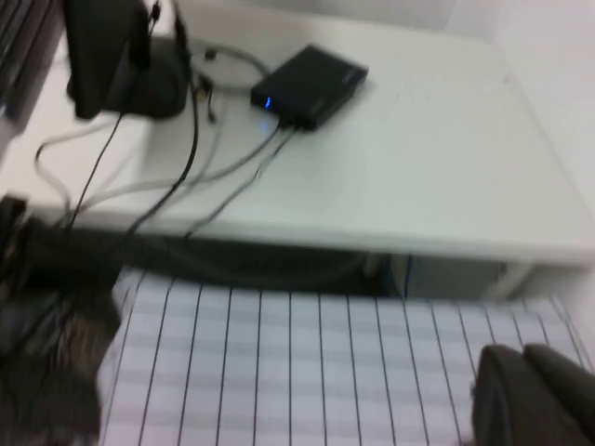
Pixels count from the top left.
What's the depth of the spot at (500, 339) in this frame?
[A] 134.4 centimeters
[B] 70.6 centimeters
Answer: [B]
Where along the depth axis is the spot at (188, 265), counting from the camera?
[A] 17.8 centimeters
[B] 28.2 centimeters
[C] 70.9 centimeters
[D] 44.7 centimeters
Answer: [C]
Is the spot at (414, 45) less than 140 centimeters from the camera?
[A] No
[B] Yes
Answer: [B]
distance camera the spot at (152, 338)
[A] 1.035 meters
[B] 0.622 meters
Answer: [B]
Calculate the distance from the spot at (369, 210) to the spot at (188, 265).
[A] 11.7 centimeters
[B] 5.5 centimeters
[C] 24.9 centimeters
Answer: [C]
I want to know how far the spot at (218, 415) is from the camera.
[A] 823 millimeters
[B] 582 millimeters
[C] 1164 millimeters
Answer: [B]
